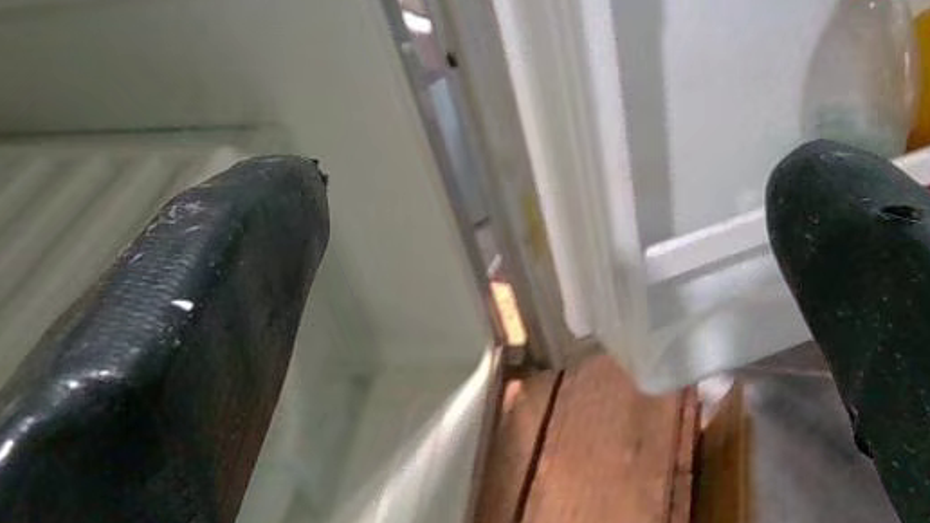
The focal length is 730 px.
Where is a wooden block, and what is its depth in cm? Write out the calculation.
Position in the image: (597, 509)
Endpoints: (539, 460), (670, 475)
Size in pixels = √((670 - 539)² + (475 - 460)²) = 132 px
Actual size ≈ 9.2 cm
Depth = focal length · actual size / size in pixels = 730 · 9.2 / 132 = 50.9 cm
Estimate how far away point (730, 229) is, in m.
0.367
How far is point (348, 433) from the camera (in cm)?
48.3
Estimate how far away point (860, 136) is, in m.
0.391
